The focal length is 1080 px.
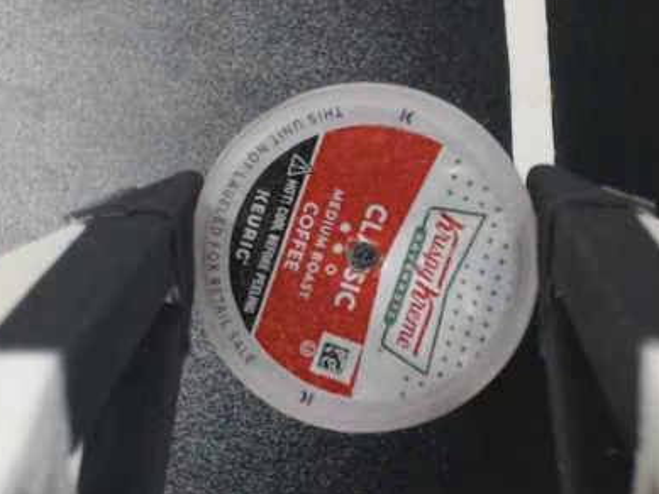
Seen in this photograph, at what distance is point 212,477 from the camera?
0.239 metres

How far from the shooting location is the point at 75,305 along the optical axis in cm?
8.2

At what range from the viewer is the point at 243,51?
24.5 cm

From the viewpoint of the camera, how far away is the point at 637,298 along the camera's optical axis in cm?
7.9

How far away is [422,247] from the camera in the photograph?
0.398 ft

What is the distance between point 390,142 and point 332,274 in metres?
0.016

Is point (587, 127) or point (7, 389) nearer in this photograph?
point (7, 389)

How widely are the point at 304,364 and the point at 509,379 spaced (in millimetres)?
116

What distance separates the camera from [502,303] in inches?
4.74

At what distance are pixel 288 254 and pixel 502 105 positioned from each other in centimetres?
12.4

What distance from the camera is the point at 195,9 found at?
0.247 metres

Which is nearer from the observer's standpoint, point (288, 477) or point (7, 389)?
point (7, 389)

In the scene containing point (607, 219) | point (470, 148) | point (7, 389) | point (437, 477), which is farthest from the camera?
point (437, 477)

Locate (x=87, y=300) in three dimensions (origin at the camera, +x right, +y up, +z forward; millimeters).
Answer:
(-18, -4, 82)

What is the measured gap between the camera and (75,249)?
95 mm

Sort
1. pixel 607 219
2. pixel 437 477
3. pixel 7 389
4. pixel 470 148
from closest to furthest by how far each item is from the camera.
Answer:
1. pixel 7 389
2. pixel 607 219
3. pixel 470 148
4. pixel 437 477

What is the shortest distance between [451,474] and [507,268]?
121mm

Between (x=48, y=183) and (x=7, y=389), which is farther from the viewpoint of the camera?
(x=48, y=183)

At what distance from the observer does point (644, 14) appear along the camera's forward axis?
232 millimetres

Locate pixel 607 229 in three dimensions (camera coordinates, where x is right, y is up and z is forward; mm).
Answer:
(25, 2, 97)

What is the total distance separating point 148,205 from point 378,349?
0.101ft

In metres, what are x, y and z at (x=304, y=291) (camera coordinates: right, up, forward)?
(-0.003, -0.005, 0.123)

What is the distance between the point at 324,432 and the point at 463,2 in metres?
0.100
